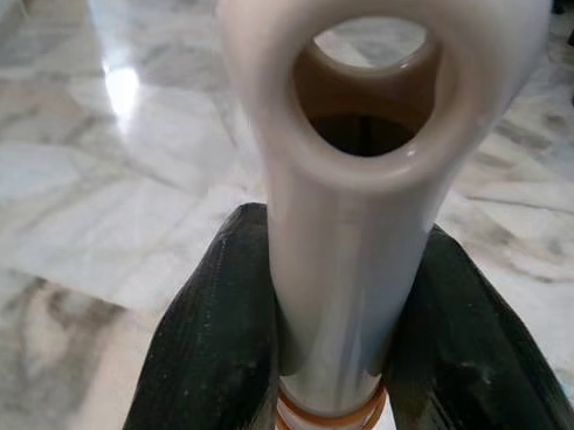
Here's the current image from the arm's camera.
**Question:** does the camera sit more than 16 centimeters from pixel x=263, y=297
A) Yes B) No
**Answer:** B

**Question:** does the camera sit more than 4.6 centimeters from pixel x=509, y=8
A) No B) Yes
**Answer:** B

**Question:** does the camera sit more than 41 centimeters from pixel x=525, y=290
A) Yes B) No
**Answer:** A

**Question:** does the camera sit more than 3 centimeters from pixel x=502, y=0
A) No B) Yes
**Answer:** B

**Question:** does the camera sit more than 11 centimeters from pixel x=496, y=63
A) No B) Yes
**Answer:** A

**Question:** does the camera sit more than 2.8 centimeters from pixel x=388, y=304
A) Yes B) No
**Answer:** A

